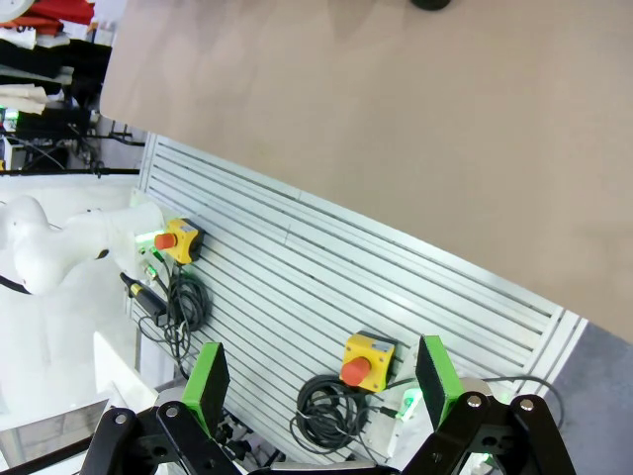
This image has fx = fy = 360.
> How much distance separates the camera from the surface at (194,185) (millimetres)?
Estimated at 797 mm.
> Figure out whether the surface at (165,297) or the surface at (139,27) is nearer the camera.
The surface at (139,27) is closer to the camera.
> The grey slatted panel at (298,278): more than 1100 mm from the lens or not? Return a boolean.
False
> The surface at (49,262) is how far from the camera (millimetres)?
Looks like 571 mm.
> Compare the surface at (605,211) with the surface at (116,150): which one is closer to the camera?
The nearer one is the surface at (605,211).
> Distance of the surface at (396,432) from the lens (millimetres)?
561 mm from the camera.
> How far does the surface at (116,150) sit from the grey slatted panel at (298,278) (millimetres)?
2362 mm
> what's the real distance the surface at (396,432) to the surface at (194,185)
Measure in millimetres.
About 674 mm, straight-line.
